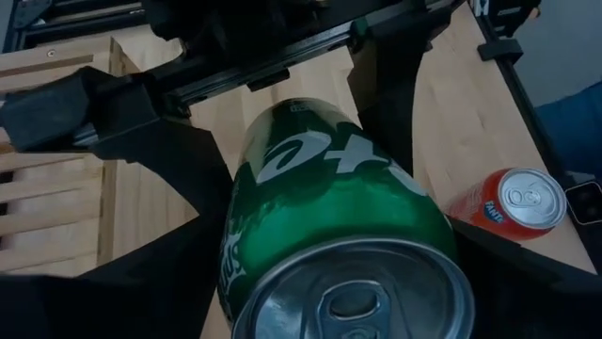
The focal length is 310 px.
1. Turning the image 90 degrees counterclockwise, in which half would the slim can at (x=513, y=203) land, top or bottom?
top
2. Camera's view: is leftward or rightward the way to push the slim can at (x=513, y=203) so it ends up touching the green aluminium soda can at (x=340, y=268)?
leftward
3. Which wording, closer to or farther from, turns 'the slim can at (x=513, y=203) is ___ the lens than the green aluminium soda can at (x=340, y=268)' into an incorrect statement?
closer to
